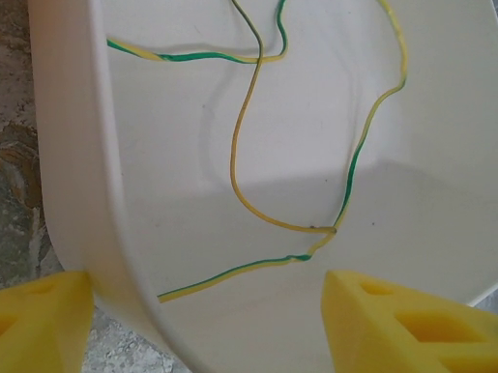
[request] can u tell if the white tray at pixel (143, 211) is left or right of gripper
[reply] left
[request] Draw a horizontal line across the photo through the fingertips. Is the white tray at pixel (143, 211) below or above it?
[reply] above
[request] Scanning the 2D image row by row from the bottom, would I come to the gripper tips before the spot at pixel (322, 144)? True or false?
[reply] true
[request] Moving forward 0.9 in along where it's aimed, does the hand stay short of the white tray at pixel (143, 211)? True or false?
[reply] true
